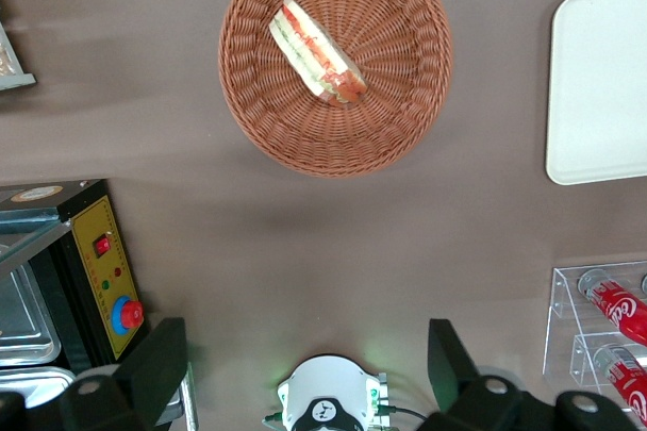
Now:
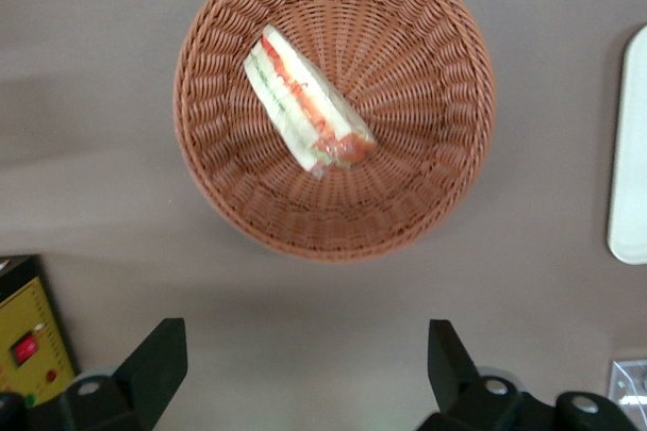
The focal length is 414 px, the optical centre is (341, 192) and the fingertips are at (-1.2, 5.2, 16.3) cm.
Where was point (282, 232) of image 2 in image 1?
[296, 155]
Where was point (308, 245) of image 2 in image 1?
[315, 164]
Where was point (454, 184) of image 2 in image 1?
[424, 117]
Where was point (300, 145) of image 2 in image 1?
[312, 79]
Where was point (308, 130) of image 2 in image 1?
[317, 68]
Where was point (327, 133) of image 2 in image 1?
[331, 69]
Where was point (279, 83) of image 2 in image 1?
[296, 38]
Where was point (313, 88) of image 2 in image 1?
[321, 40]
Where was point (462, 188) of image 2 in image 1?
[430, 120]
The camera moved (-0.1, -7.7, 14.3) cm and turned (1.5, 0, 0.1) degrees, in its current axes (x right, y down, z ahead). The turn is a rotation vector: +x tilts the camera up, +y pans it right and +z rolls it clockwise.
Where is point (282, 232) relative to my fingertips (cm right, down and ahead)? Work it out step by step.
Same point in image 1: (296, 155)
Lens distortion: small
With the camera's turn undone = (296, 155) rotated by (-1.5, 0, -0.1) degrees = (296, 166)
Parallax in y = 166 - 232 = -66 px
Pixels from centre = 166 - 192 = -26 px
Depth = (focal length * move down - pixels from centre * move ahead) / parallax = (414 * (-7.7) - (-26) * 14.3) / (-66) = (-3187.8 - (-371.8)) / (-66) = -2816 / (-66) = 42.7 cm
Right of the camera = (x - centre x) * depth / focal length = (282 - 341) * 42.7 / 414 = -6.1 cm
Down from the camera = (y - centre y) * depth / focal length = (232 - 192) * 42.7 / 414 = 4.1 cm
From the fingertips = (right, down, depth) - fingertips = (-6.1, 4.1, 42.7) - (-1.2, 5.2, 16.3) = (-4.9, -1.1, 26.4) cm
Between the fingers? no
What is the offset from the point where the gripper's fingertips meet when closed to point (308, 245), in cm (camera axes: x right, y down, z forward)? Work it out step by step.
Same point in image 1: (315, 164)
Lens distortion: small
With the camera's turn undone = (315, 164) rotated by (-1.5, 0, -0.1) degrees = (315, 175)
Parallax in y = 175 - 245 = -70 px
Pixels from centre = 175 - 192 = -17 px
Depth = (focal length * move down - pixels from centre * move ahead) / parallax = (414 * (-7.7) - (-17) * 14.3) / (-70) = (-3187.8 - (-243.1)) / (-70) = -2944.7 / (-70) = 42.1 cm
Right of the camera = (x - centre x) * depth / focal length = (308 - 341) * 42.1 / 414 = -3.4 cm
Down from the camera = (y - centre y) * depth / focal length = (245 - 192) * 42.1 / 414 = 5.4 cm
From the fingertips = (right, down, depth) - fingertips = (-3.4, 5.4, 42.1) - (-1.2, 5.2, 16.3) = (-2.2, 0.2, 25.8) cm
Between the fingers? no
